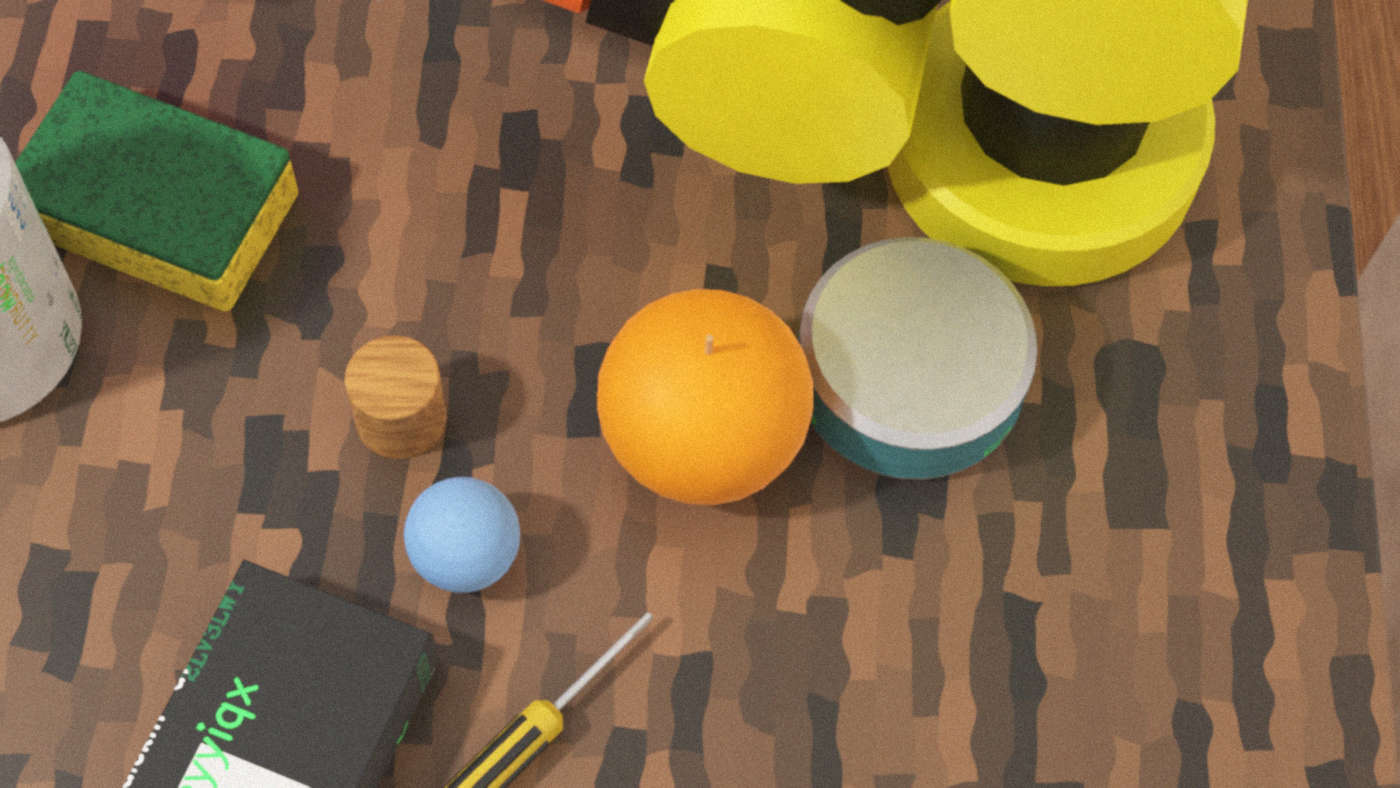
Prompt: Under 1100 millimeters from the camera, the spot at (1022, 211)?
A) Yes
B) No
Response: A

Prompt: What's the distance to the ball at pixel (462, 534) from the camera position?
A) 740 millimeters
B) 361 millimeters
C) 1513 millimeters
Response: A

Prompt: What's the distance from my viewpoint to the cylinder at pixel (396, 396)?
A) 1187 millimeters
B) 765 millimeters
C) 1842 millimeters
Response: B

